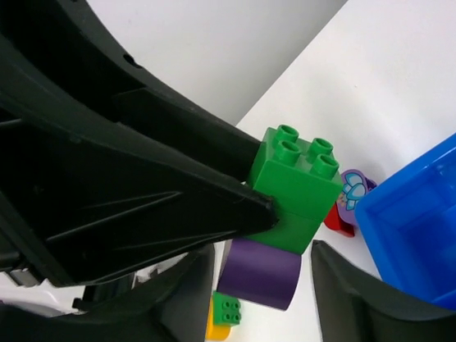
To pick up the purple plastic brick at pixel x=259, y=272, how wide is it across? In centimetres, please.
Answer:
around 3.1 centimetres
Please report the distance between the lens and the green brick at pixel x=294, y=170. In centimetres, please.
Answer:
around 11.9 centimetres
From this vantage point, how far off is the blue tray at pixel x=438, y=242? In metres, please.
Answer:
around 0.291 metres
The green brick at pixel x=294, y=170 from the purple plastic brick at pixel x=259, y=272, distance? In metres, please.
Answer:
around 0.045 metres
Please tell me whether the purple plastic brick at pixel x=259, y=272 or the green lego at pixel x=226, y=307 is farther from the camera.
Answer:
the green lego
